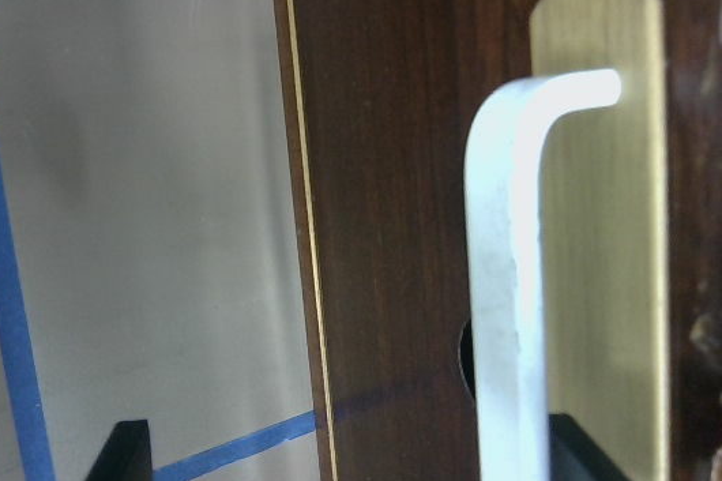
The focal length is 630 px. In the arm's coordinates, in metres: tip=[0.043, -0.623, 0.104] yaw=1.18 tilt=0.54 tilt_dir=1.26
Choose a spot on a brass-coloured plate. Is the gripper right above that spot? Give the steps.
Brass-coloured plate: at (600, 18)
Going straight down, the gripper lands at: (182, 332)
Error right in the picture ~ 0.033 m
Error up in the picture ~ 0.096 m
Picture right, in the arm's axes = (cos(yaw), sin(yaw)) = (cos(1.18), sin(1.18)) = (0.381, 0.925)
Picture up, in the arm's axes = (-sin(yaw), cos(yaw)) = (-0.925, 0.381)
Move = error right * picture right + error up * picture up = 0.033 * (0.381, 0.925) + 0.096 * (-0.925, 0.381) = (-0.076, 0.067) m
Target = tip + move = (0.043, -0.623) + (-0.076, 0.067) = (-0.033, -0.556) m
Distance to move = sqrt((-0.076)**2 + 0.067**2) = 0.101 m
Lined up (within 0.02 m)? 0.101 >= 0.02, so no
